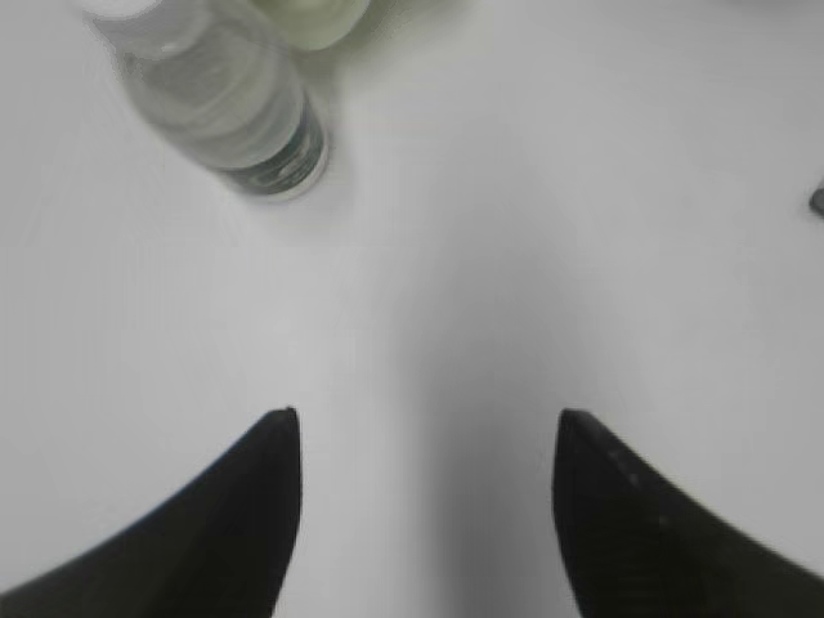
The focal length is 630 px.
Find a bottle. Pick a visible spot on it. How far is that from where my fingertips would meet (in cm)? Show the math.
Where the fingertips would meet: pixel (427, 473), depth: about 12.0 cm
Bottle: pixel (204, 67), depth: about 21.7 cm
Forward = object depth - fingertip depth = 21.7 - 12.0 = 9.7 cm
Right of the fingertips: about -7.4 cm
Down from the fingertips: about -11.0 cm
Straight-line distance = sqrt(forward^2 + right^2 + down^2) = sqrt(9.7^2 + (-7.4)^2 + (-11.0)^2) = 16.4 cm
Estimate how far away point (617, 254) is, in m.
0.328
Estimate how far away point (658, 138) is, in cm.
33.0
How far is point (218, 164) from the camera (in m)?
0.249
